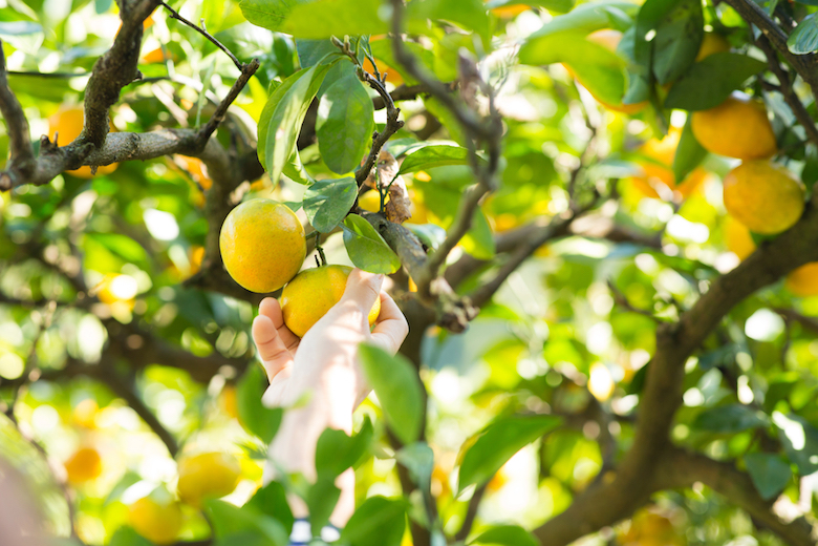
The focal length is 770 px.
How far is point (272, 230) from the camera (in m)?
0.528
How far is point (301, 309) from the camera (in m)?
0.544
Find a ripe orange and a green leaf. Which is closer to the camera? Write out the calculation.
Ripe orange: pixel (316, 297), depth ~ 53.9 cm
Green leaf: pixel (286, 118), depth ~ 46.4 cm
Depths: 46.4 < 53.9
Closer to the camera: green leaf
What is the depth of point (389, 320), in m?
0.584
